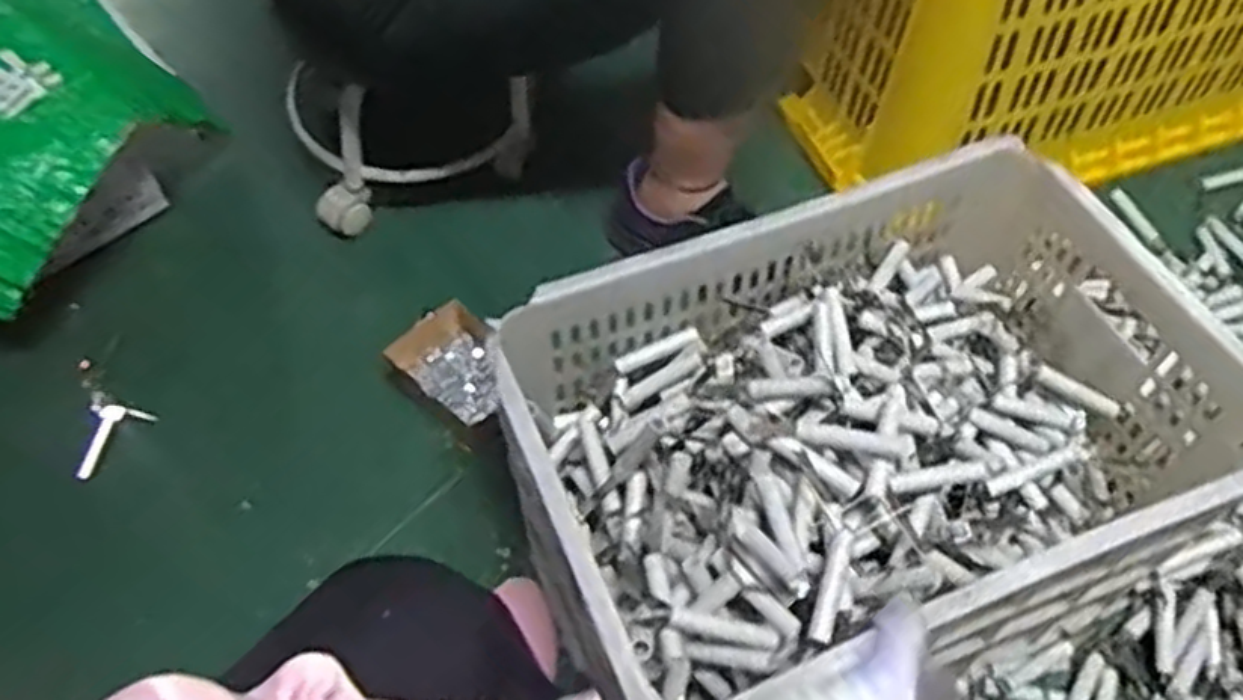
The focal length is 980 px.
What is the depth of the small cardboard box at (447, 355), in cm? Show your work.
Endpoints: (410, 327), (497, 410)
Actual size ≈ 13.0 cm
Size in the image = √((497 − 410)² + (410 − 327)²) = 120 px
Distance = focal length × actual size / size in the image = 980 × 13.0 / 120 = 106.2 cm
